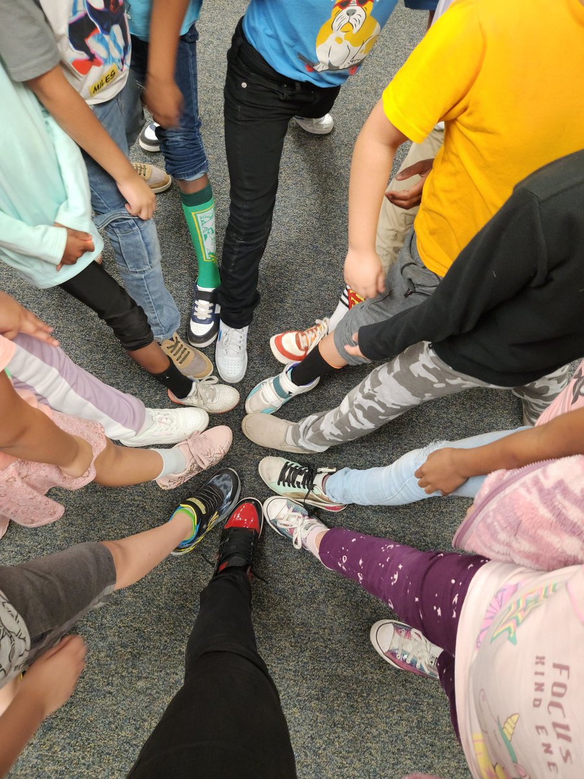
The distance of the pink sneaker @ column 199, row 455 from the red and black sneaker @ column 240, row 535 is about 0.20 m.
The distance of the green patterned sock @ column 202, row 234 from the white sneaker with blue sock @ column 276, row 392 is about 0.41 m.
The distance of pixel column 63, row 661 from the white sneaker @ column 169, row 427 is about 0.50 m.
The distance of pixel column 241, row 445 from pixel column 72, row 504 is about 0.40 m.
